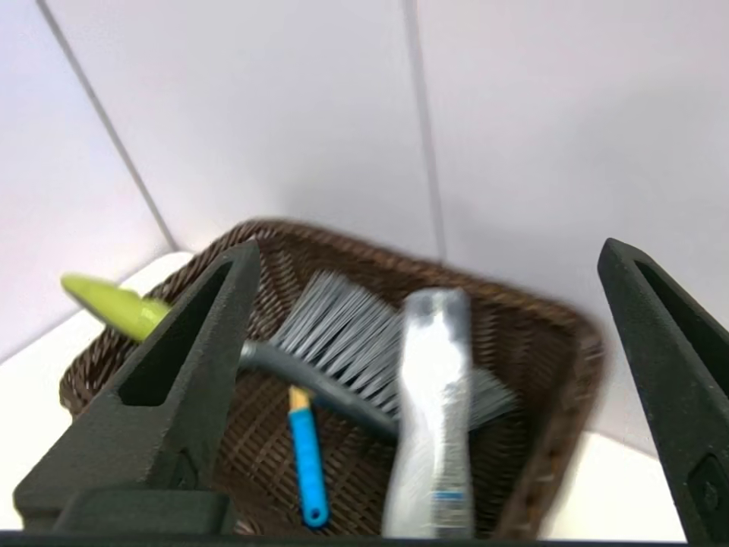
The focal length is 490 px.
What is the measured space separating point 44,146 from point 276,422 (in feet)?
1.181

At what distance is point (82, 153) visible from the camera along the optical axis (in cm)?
51.8

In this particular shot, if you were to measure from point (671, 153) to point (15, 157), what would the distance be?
535 millimetres

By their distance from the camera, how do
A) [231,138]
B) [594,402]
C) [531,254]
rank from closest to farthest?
[594,402]
[531,254]
[231,138]

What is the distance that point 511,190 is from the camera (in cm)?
25.8

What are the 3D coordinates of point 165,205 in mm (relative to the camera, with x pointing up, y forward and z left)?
(77, 571, 226)

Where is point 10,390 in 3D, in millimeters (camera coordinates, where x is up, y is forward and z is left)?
(-110, 475, 334)

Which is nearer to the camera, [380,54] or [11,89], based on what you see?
[380,54]

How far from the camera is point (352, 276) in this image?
0.365 metres

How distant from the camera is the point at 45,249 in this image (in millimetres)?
515

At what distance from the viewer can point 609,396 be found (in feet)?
0.996

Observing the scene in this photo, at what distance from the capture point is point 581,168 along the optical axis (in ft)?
0.741

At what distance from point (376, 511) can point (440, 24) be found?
0.902 ft

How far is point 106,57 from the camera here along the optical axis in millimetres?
447

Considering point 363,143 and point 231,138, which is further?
point 231,138

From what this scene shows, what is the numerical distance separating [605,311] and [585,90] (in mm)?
120

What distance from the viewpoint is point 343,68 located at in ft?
0.926

